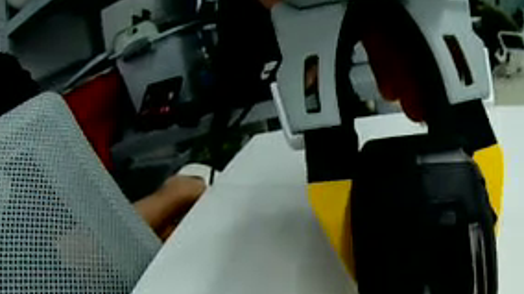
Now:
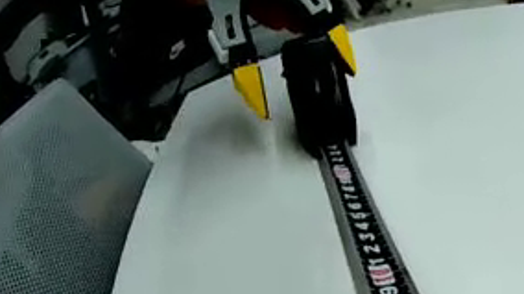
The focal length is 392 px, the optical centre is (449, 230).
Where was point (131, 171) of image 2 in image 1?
[115, 259]
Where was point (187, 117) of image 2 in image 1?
[226, 182]
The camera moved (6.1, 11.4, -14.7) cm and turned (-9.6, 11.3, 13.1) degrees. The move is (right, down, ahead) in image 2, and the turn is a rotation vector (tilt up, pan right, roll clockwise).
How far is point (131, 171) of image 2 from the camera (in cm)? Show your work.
Same point in image 1: (115, 259)
Lens distortion: too large to triangulate
Depth by eye ≈ 31.4 cm
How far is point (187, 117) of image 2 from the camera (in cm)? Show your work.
Same point in image 1: (226, 182)
Lens distortion: too large to triangulate
Depth by eye ≈ 43.8 cm
